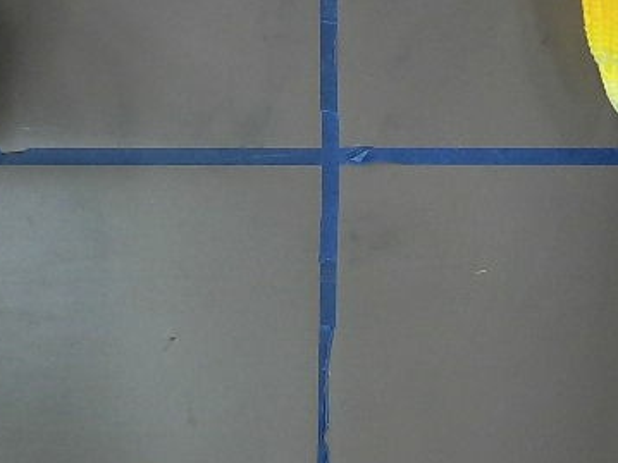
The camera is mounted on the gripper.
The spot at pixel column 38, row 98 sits 18.1 in from the camera.
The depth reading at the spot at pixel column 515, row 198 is 18.4 in.
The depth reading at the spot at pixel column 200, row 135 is 18.2 in.
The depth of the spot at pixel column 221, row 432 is 19.4 in.
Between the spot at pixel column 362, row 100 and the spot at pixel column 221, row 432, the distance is 8.6 in.
